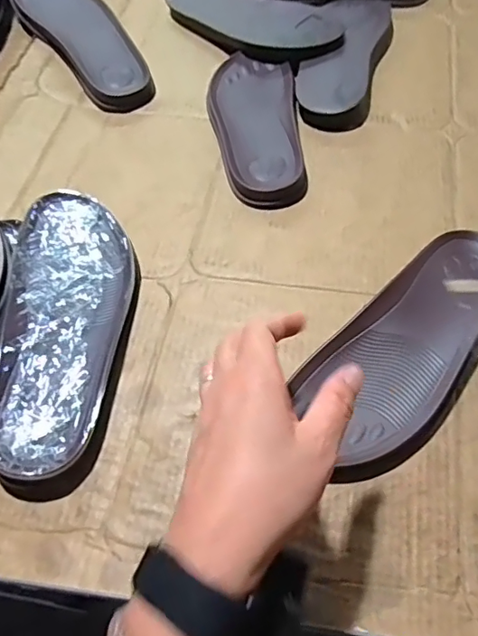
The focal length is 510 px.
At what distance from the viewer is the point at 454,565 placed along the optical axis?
31.3cm

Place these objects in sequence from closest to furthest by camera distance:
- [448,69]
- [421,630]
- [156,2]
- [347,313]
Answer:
[421,630]
[347,313]
[448,69]
[156,2]

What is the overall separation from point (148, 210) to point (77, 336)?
0.551 feet

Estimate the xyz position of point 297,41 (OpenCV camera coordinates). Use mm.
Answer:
(70, -322, 624)

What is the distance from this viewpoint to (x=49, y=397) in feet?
1.25

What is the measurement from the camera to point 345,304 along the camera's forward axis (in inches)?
17.00

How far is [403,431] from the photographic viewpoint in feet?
1.16

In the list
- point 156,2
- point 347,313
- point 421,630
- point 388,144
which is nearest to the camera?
point 421,630

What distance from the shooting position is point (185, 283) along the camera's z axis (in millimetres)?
458

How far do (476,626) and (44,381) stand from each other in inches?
13.16

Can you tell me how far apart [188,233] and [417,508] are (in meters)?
0.31

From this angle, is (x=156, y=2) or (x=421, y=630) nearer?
(x=421, y=630)

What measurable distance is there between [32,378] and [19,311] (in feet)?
0.20

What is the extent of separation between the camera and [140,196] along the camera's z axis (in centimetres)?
53.4

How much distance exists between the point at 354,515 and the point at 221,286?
0.22 meters

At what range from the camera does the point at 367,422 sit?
0.36m

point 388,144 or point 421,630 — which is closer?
point 421,630

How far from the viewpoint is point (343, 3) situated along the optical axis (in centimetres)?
67.2

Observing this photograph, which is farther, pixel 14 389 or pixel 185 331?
pixel 185 331

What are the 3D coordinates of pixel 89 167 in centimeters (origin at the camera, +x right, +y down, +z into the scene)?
(-15.7, -15.7, 57.1)

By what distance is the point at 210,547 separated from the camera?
0.21 meters

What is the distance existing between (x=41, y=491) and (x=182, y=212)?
0.918ft

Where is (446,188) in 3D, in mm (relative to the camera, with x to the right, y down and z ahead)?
(206, -128, 507)
